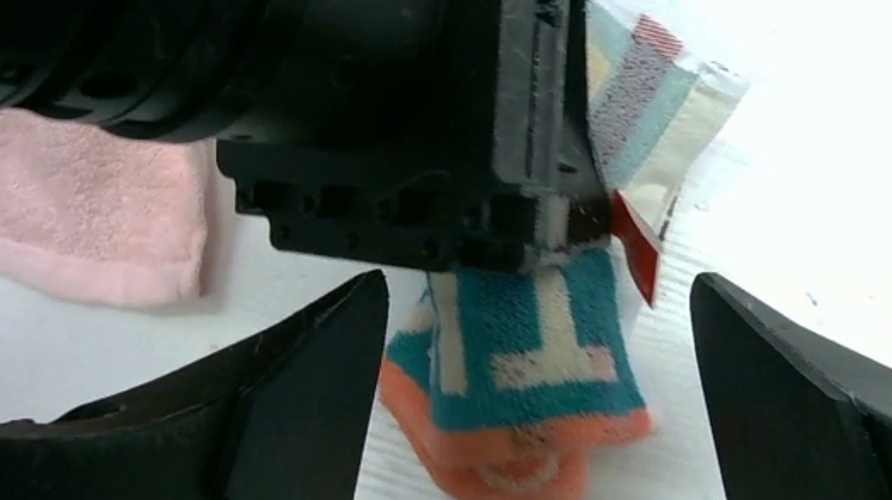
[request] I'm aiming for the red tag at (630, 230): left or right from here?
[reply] right
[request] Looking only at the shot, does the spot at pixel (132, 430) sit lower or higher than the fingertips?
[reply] lower
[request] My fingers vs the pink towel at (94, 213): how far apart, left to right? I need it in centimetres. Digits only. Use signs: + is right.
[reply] -15.3
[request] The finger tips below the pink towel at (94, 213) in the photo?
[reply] yes
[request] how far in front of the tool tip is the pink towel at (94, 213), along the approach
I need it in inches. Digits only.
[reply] 2.4
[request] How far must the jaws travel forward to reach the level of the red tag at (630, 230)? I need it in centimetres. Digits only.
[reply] 3.5
